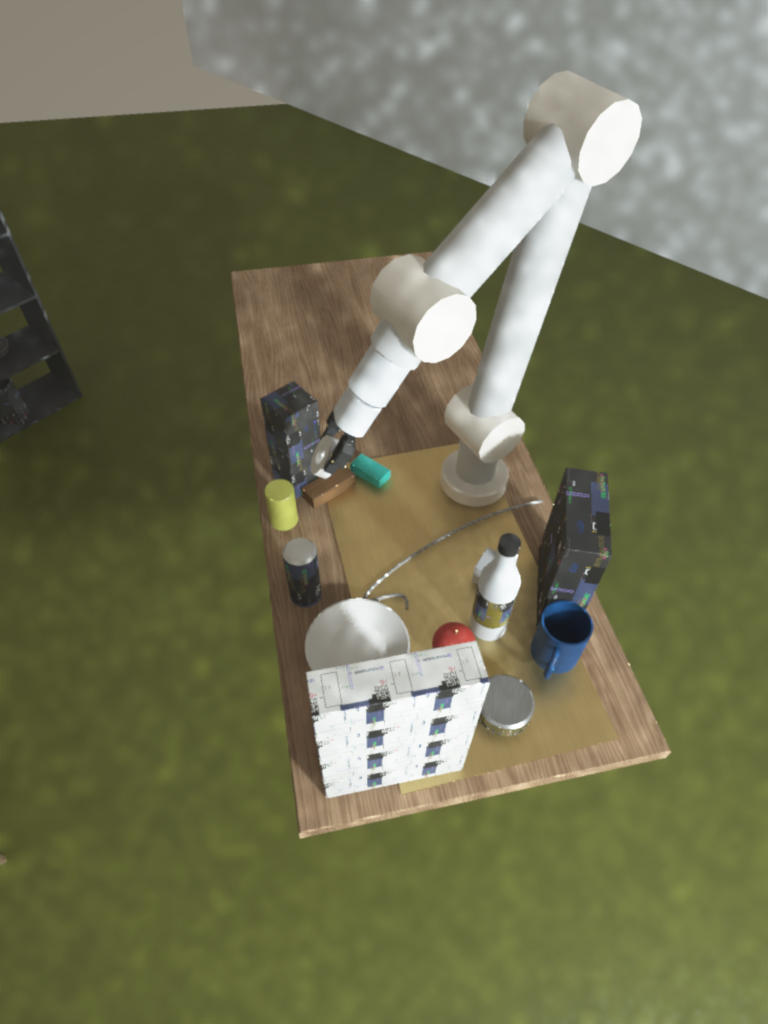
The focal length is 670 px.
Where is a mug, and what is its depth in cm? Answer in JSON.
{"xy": [564, 628], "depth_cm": 108.2}
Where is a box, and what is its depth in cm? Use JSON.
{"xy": [575, 540], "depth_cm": 94.6}
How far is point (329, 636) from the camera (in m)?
1.082
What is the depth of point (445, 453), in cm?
134.9
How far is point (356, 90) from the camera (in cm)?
415.2
